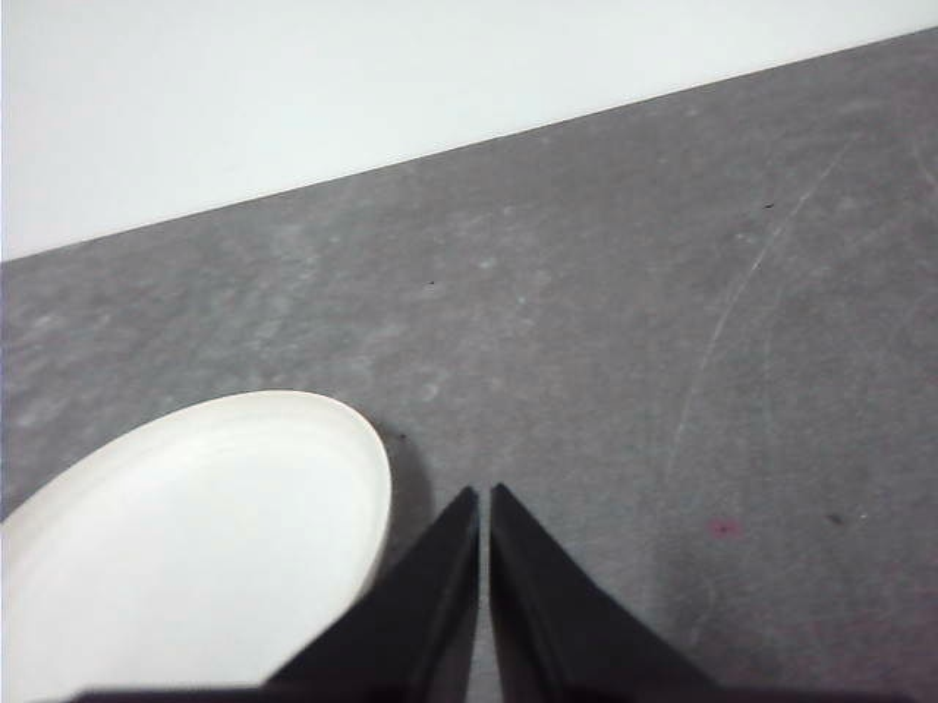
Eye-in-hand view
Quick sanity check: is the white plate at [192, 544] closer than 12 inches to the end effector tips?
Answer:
Yes
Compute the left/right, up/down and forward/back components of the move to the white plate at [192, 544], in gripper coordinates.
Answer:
5.2 inches to the left; 4.8 inches down; 5.8 inches forward
